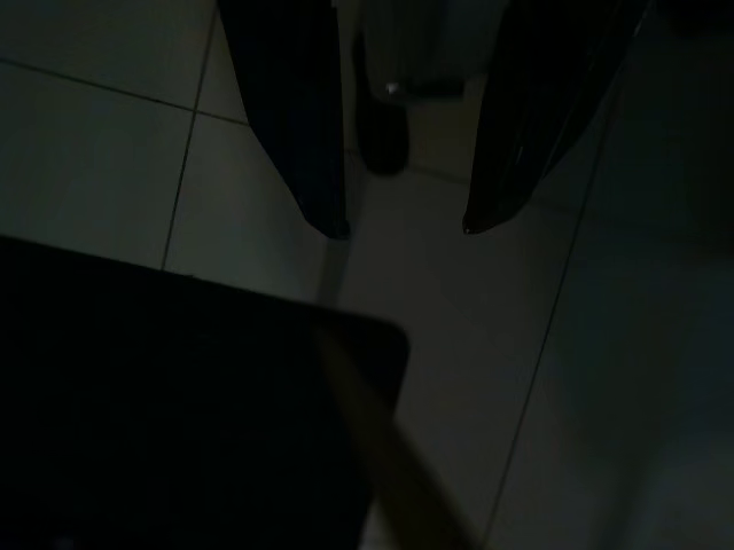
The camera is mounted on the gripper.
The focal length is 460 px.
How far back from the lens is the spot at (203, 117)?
The depth is 61 cm.
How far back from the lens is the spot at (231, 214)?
The depth is 63 cm.
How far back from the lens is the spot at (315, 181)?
The depth is 9 cm.
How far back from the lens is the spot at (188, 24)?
The depth is 59 cm.
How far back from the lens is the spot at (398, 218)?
The depth is 64 cm.
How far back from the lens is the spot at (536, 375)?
The depth is 72 cm.
